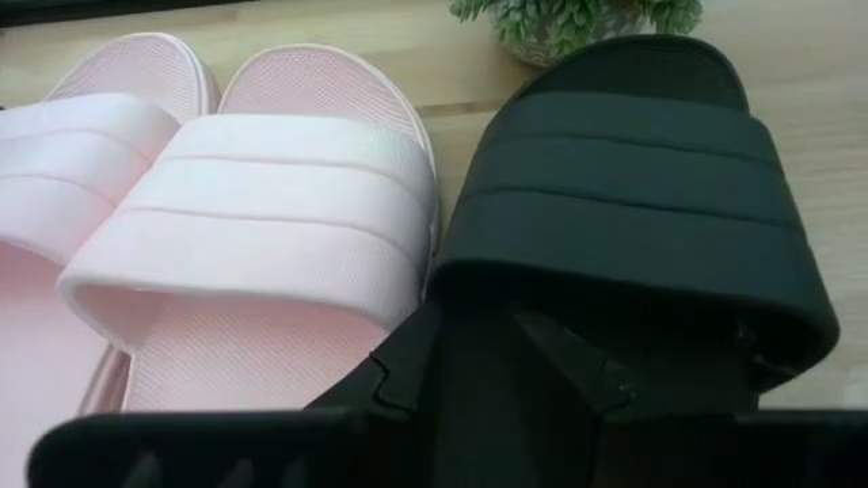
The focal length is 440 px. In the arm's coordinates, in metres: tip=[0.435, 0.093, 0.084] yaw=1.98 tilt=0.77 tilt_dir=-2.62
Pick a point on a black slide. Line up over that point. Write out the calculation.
Black slide: pixel (625, 309)
Where the gripper would land: (478, 324)
Error right in the image ≈ 0.038 m
Error up in the image ≈ 0.004 m
Image right, in the arm's axes = (cos(yaw), sin(yaw)) = (cos(1.98), sin(1.98)) = (-0.398, 0.917)
Image up, in the arm's axes = (-sin(yaw), cos(yaw)) = (-0.917, -0.398)
Move = error right × image right + error up × image up = 0.038 × (-0.398, 0.917) + 0.004 × (-0.917, -0.398) = (-0.019, 0.033) m
New position = tip + move = (0.435, 0.093) + (-0.019, 0.033) = (0.416, 0.126) m
Length of the move = √((-0.019)² + 0.033²) = 0.038 m
Lined up already (within 0.02 m)? 0.038 ≥ 0.02, so no
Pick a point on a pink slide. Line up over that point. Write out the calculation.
Pink slide: pixel (246, 277)
Where the gripper would land: (478, 324)
Error right in the image ≈ -0.057 m
Error up in the image ≈ 0.011 m
Image right, in the arm's axes = (cos(yaw), sin(yaw)) = (cos(1.98), sin(1.98)) = (-0.398, 0.917)
Image up, in the arm's axes = (-sin(yaw), cos(yaw)) = (-0.917, -0.398)
Move = error right × image right + error up × image up = -0.057 × (-0.398, 0.917) + 0.011 × (-0.917, -0.398) = (0.013, -0.057) m
New position = tip + move = (0.435, 0.093) + (0.013, -0.057) = (0.448, 0.036) m
Length of the move = √(0.013² + (-0.057)²) = 0.058 m
Lined up already (within 0.02 m)? 0.058 ≥ 0.02, so no
